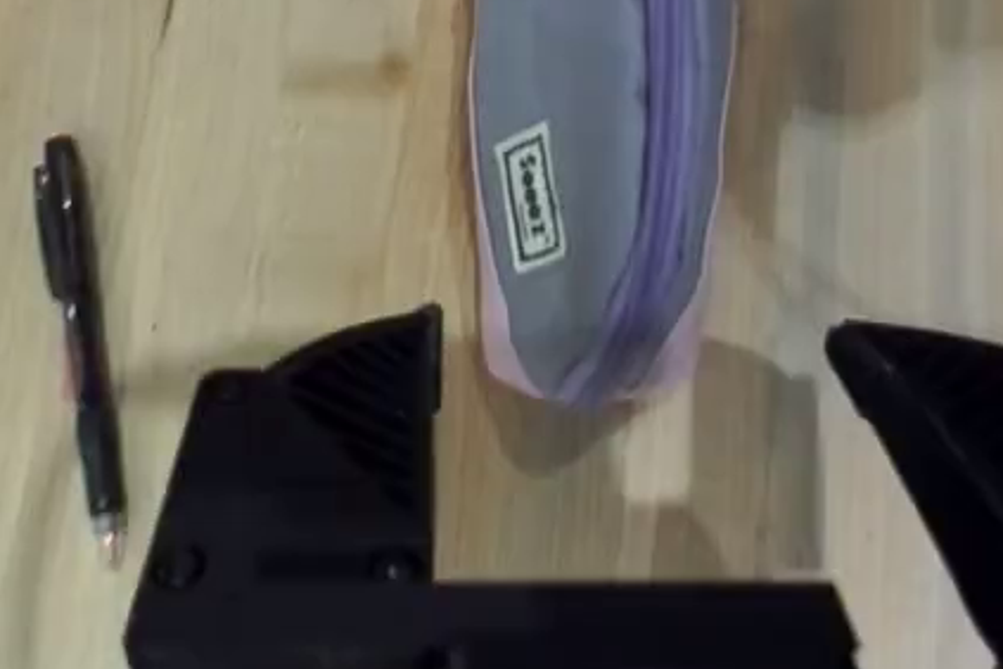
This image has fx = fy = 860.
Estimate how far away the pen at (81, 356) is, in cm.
28.8
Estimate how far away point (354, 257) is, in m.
0.30
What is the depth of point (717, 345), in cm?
30.2
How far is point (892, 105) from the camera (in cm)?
32.2
